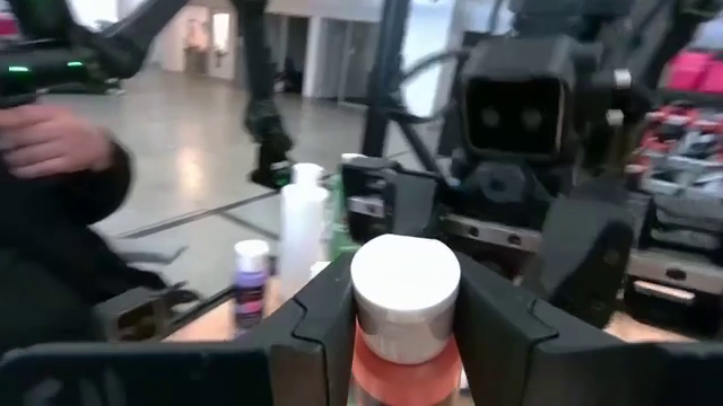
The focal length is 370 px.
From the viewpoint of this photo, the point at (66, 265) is 61.1 centimetres away.
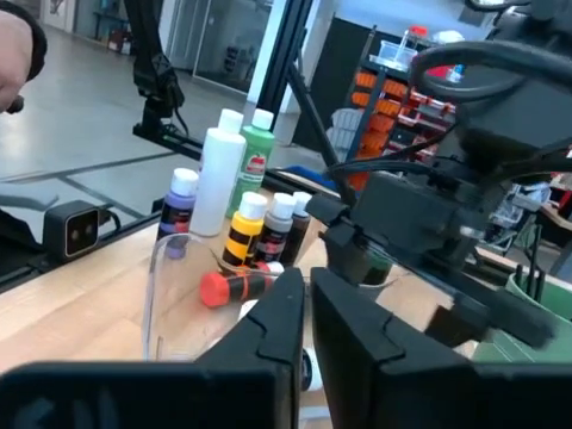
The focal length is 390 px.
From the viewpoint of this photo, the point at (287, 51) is 68.0 centimetres away.
